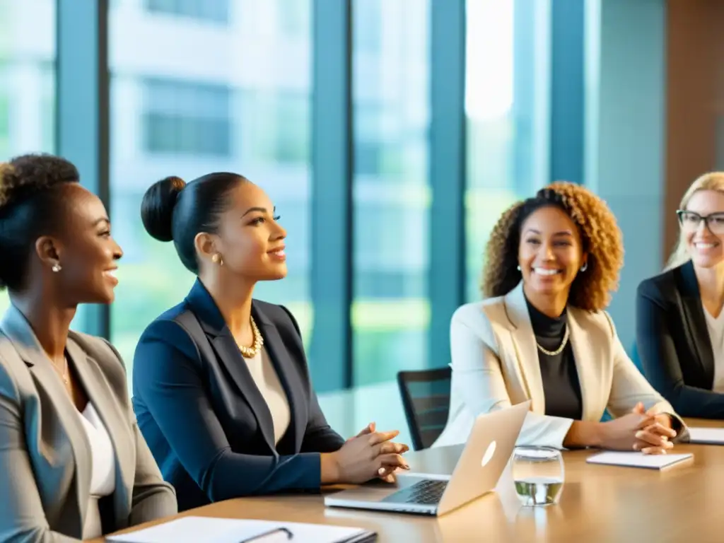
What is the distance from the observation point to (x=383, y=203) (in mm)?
5484

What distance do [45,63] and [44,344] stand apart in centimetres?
193

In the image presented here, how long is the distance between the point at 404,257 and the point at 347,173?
80cm

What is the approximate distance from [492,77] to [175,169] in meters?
2.50

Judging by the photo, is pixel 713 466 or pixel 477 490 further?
pixel 713 466

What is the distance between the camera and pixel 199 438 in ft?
7.69

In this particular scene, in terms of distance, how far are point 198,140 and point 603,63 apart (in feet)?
9.75

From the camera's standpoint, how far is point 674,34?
644cm

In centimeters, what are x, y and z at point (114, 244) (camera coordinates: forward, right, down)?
(211, -49, -5)

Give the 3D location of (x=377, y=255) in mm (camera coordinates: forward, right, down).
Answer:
(5469, 81, -81)

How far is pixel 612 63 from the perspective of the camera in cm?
646

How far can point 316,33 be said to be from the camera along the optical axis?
5.04 metres

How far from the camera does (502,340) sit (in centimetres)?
319

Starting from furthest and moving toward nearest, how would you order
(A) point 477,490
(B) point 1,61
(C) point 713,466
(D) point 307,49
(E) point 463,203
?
(E) point 463,203, (D) point 307,49, (B) point 1,61, (C) point 713,466, (A) point 477,490

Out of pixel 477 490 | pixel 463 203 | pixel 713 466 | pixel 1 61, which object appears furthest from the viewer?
pixel 463 203

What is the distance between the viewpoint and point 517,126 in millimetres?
6621

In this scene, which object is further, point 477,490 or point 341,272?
point 341,272

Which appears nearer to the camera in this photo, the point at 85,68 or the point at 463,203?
the point at 85,68

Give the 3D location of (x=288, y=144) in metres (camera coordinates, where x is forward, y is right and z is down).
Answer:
(4.95, -0.34, -0.59)

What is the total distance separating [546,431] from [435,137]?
3.16 metres

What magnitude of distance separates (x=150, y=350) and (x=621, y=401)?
162 cm

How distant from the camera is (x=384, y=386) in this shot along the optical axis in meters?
5.49

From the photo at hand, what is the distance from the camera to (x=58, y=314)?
2047 millimetres
